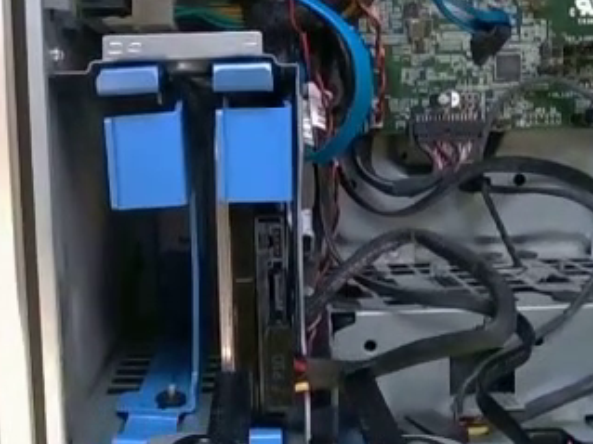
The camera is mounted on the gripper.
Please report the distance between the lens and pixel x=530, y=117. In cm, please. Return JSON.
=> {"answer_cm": 34.9}
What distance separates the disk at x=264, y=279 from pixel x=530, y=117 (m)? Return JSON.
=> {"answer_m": 0.190}
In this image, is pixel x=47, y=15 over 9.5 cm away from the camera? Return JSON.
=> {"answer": true}
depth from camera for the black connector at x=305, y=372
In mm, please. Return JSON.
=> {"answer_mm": 211}
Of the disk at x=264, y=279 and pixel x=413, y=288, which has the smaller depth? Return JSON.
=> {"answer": "disk at x=264, y=279"}
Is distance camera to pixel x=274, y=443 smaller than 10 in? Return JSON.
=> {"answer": true}
